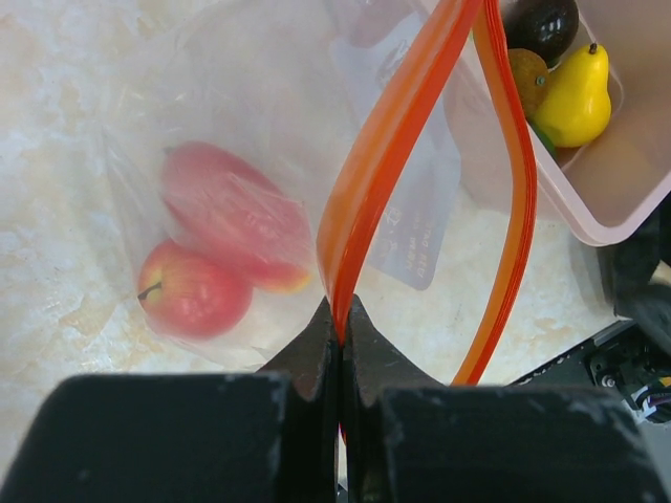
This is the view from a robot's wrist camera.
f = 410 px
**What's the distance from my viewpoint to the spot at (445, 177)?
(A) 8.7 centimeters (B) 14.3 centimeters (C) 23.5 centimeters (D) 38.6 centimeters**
(D) 38.6 centimeters

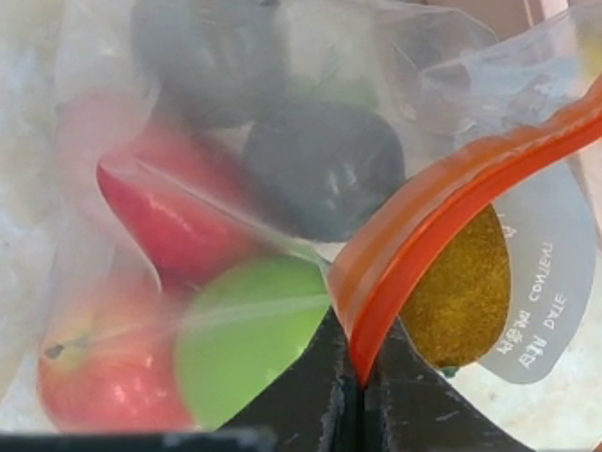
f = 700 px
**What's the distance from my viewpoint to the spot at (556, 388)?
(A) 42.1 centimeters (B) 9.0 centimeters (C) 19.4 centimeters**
(A) 42.1 centimeters

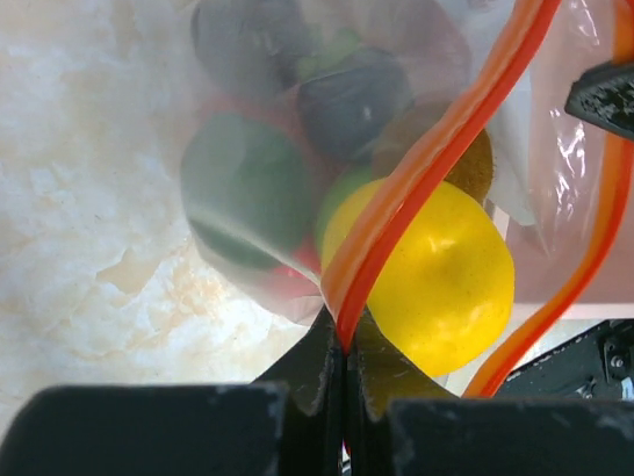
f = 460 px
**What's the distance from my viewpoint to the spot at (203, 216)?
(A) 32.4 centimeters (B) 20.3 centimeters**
(A) 32.4 centimeters

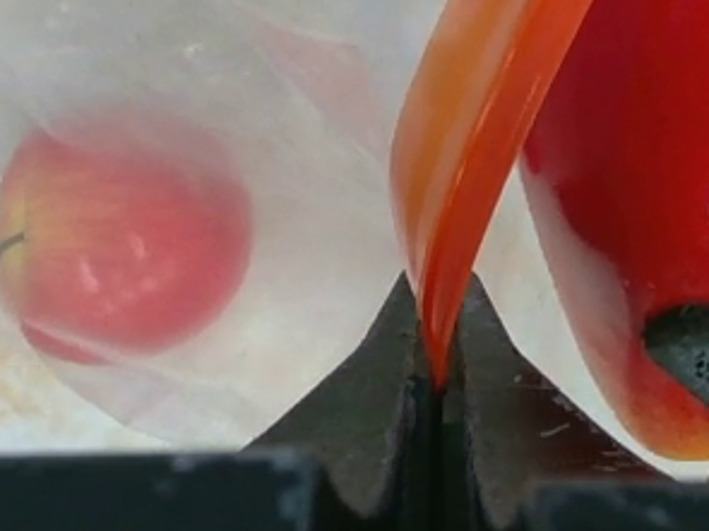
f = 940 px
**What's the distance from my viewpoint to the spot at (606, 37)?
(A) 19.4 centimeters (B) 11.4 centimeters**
(B) 11.4 centimeters

